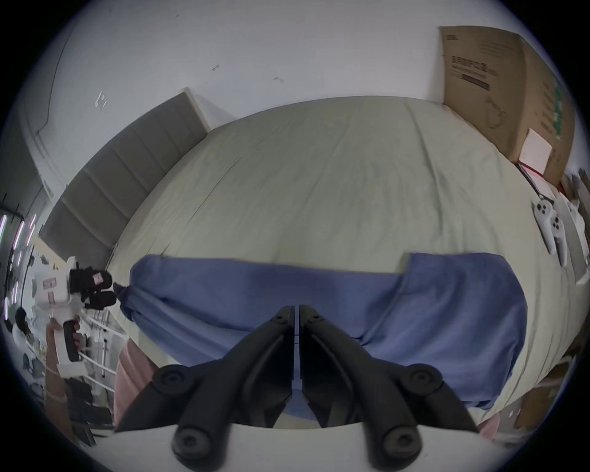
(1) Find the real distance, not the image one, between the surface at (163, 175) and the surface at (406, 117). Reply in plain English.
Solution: About 1101 mm.
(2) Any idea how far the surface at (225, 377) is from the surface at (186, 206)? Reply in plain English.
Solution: 471 mm or so.
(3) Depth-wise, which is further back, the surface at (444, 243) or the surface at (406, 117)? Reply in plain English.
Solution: Farther: the surface at (406, 117)
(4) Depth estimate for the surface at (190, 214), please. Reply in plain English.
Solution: It's about 374 mm away.
